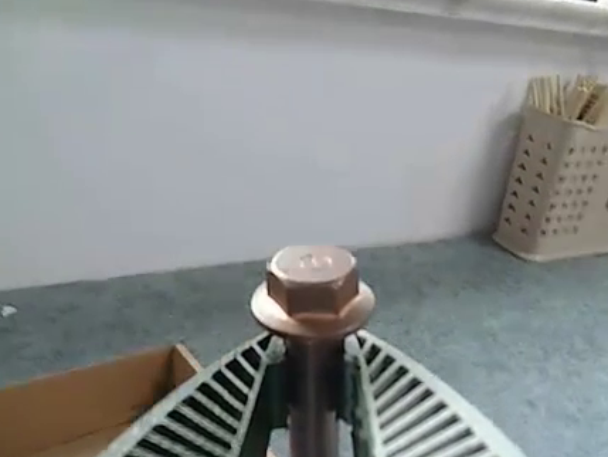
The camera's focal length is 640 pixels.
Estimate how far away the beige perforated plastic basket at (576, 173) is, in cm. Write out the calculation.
True span ≈ 14.9 cm
Opposite edges: (556, 259), (589, 125)
Span in the image = √((589 − 556)² + (259 − 125)²) = 138 px
Distance from the camera = focal length × true span ÷ span in the image = 640 × 14.9 ÷ 138 = 69.1 cm
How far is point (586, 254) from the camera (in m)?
0.716
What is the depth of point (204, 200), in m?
0.534
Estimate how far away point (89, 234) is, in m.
0.498
